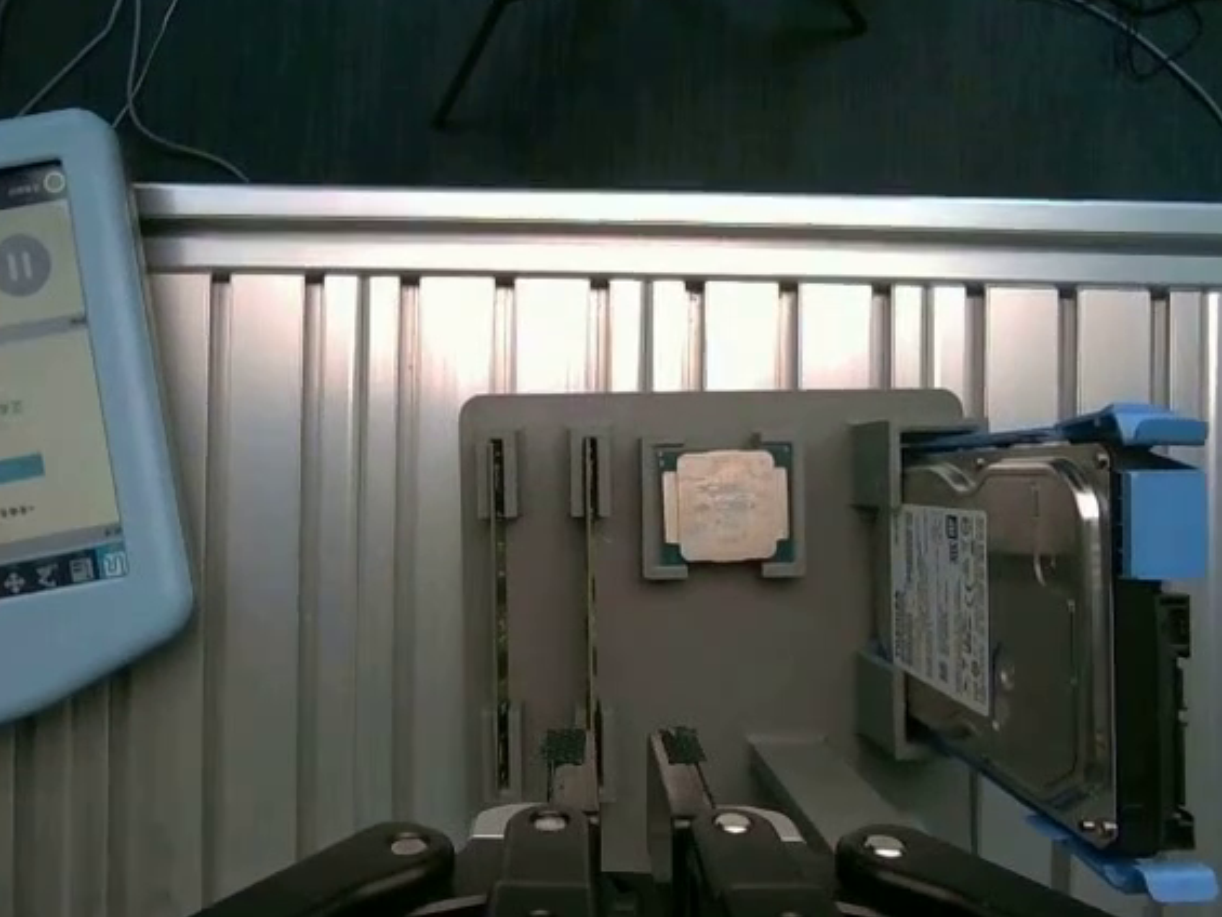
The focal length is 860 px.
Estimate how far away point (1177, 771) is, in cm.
20.3
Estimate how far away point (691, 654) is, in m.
0.347
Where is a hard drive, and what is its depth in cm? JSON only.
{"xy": [1043, 652], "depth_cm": 22.4}
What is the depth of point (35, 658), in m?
0.316
